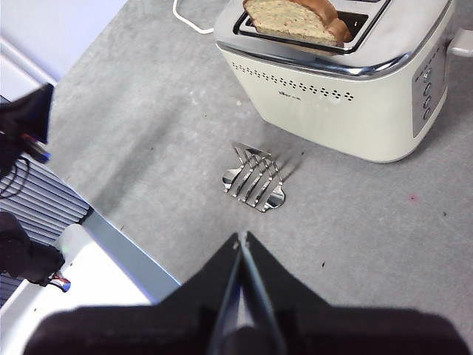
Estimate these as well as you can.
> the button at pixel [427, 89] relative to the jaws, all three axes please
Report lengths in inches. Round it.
7 in to the right; 1 in up; 10 in forward
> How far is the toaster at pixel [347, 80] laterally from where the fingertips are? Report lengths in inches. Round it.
4 in to the right
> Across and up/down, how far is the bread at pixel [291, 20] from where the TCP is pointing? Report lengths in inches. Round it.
2 in to the right; 4 in up
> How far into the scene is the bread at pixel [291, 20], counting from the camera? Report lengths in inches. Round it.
Approx. 13 in
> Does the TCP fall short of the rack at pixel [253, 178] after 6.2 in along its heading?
Yes
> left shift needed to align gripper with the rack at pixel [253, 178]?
No
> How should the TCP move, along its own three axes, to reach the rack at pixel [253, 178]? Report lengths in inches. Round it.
1 in to the right; 5 in down; 15 in forward
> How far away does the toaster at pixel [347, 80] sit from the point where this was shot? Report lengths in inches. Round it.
Approx. 12 in
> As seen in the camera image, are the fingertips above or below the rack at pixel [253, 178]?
Below
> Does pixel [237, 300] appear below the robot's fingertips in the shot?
Yes
